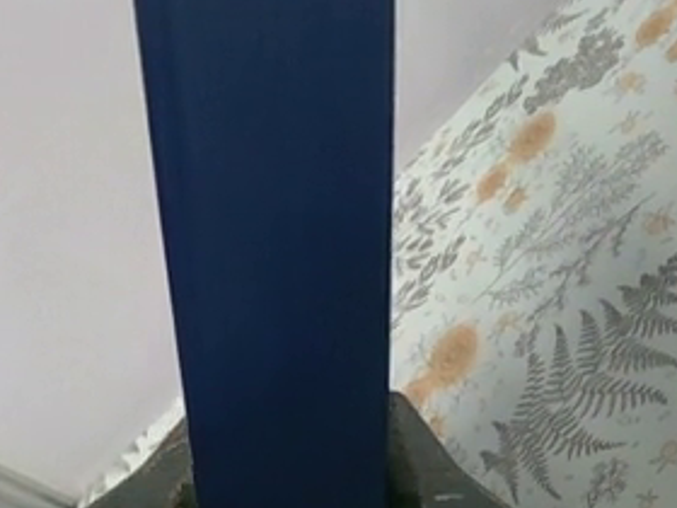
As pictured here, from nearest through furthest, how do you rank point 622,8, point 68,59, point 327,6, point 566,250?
1. point 327,6
2. point 566,250
3. point 622,8
4. point 68,59

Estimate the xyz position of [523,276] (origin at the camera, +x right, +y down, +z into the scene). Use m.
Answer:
(0.116, 0.015, 0.597)

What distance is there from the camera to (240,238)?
0.081m

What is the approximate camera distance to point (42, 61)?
2.450 ft

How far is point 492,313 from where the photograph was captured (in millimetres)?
601

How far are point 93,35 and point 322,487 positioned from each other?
69.9cm

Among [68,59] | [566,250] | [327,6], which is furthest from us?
[68,59]

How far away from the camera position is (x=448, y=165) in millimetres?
744

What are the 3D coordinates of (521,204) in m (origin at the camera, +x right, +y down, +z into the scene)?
(0.122, -0.033, 0.643)

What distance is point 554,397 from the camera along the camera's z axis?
0.519 metres

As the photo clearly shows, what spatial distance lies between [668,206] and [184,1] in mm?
497

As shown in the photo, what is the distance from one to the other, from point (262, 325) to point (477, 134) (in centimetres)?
66.7

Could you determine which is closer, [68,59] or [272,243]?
[272,243]

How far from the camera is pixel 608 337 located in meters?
0.512

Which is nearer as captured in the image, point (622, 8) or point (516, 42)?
point (622, 8)

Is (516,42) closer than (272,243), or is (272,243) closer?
(272,243)

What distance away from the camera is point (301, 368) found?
8.8 centimetres

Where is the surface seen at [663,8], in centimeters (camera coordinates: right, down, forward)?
(21.5, -16.2, 63.6)

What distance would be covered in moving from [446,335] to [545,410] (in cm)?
12.1

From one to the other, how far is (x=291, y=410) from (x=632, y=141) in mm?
534

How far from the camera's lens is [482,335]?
59.7 cm

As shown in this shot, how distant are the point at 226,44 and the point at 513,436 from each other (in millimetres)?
480

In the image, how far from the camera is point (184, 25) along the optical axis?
0.073 metres
